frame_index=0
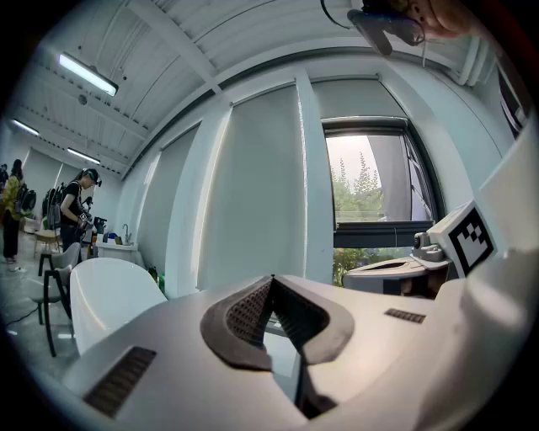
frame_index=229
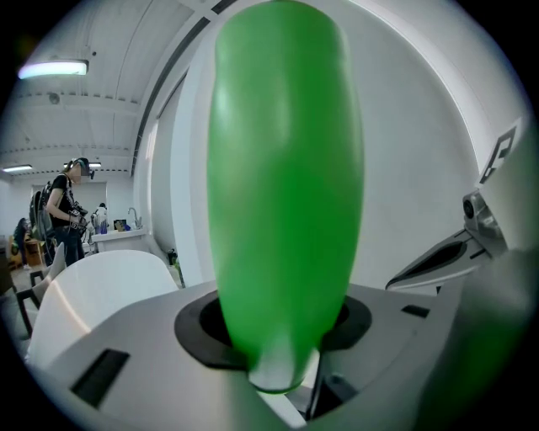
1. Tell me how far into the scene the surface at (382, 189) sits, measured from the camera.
Around 23.1 cm.
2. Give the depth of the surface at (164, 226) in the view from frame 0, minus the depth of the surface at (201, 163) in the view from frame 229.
82.5 cm.
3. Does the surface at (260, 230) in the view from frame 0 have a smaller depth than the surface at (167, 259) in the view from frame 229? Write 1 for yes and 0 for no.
1
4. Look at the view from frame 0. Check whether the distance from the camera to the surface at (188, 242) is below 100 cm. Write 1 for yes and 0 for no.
1
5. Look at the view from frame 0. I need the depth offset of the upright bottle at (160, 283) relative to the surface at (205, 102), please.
Around -37.9 cm.
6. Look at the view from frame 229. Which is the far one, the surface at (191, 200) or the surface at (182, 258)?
The surface at (182, 258).
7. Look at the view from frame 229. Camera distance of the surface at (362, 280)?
Around 25.9 cm.
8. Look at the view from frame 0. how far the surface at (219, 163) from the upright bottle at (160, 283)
Around 120.3 cm.
